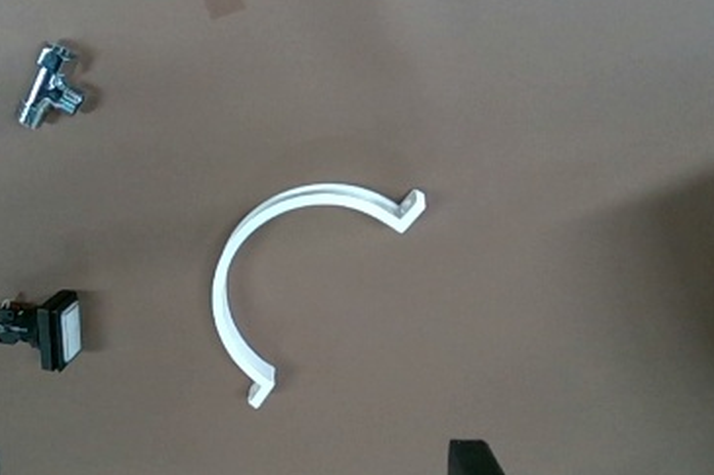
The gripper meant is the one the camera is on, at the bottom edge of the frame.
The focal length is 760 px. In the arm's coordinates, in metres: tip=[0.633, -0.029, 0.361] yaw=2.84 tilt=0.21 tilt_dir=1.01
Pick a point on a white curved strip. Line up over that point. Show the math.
White curved strip: at (341, 196)
Going straight down, the gripper lands at: (288, 109)
Offset right in the picture ~ 0.036 m
Offset up in the picture ~ -0.059 m
Picture right, in the arm's axes = (cos(yaw), sin(yaw)) = (cos(2.84), sin(2.84)) = (-0.955, 0.297)
Picture up, in the arm's axes = (-sin(yaw), cos(yaw)) = (-0.297, -0.955)
Move = offset right * picture right + offset up * picture up = 0.036 * (-0.955, 0.297) + (-0.059) * (-0.297, -0.955) = (-0.017, 0.067) m
New position = tip + move = (0.633, -0.029) + (-0.017, 0.067) = (0.616, 0.038) m
Distance to move = sqrt((-0.017)**2 + 0.067**2) = 0.069 m
Lined up to begin with (within 0.02 m)? 0.069 >= 0.02, so no
